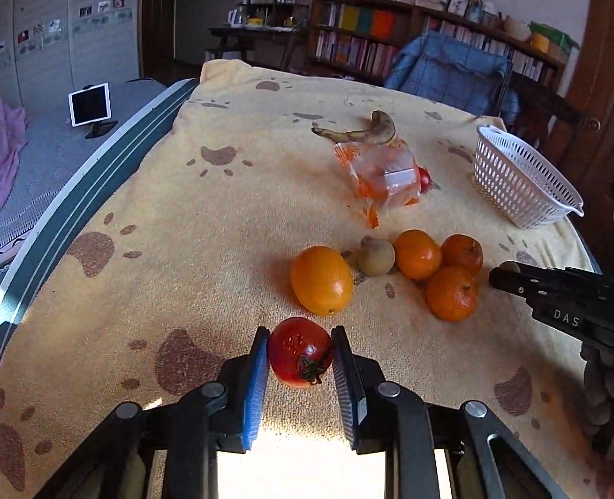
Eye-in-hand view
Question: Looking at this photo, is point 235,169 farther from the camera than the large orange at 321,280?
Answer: yes

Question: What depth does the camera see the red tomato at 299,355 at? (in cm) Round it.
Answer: That's 11 centimeters.

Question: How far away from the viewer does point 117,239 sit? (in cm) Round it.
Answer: Roughly 19 centimeters.

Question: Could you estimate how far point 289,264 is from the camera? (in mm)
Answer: Roughly 211 millimeters.

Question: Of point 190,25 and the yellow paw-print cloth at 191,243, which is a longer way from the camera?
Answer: Point 190,25 sits farther back.

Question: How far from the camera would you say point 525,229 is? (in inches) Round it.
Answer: Depth: 12 inches.

